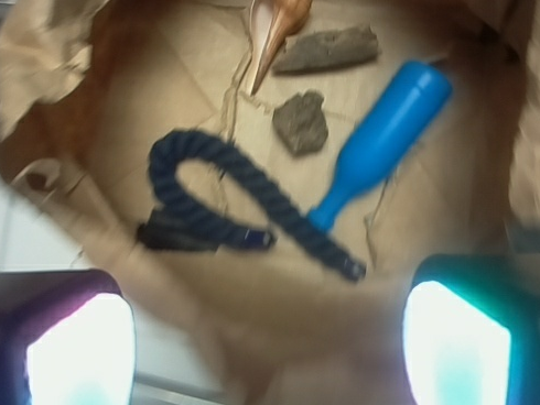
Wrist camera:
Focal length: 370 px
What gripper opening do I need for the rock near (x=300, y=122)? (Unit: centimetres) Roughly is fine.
3 centimetres
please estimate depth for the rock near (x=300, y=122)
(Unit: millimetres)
244 millimetres
